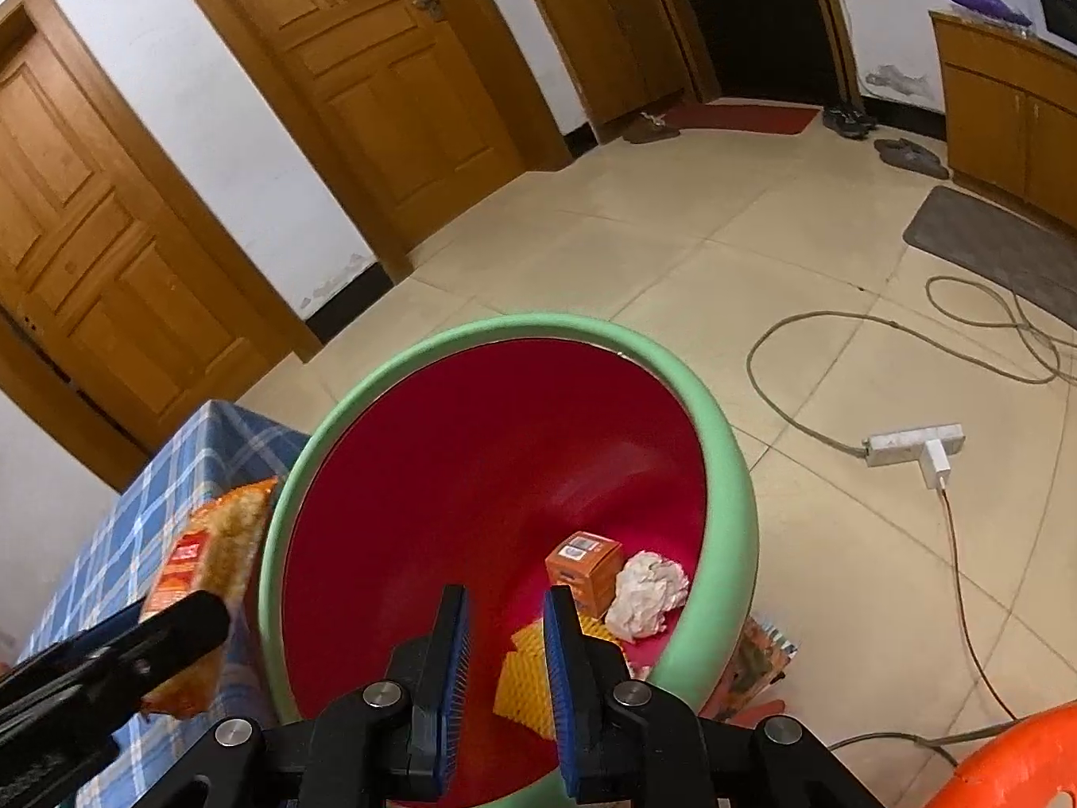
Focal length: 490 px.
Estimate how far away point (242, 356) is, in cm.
172.6
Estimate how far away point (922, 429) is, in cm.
55.6
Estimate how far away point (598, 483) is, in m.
0.344
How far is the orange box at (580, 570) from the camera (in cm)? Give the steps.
Physical span ≈ 5.7 cm
Edge pixels: (546, 559), (614, 582)
Span in pixels = √((614 − 546)² + (582 − 559)²) = 72 px
Depth = focal length × physical span ÷ span in pixels = 490 × 5.7 ÷ 72 = 38.8 cm
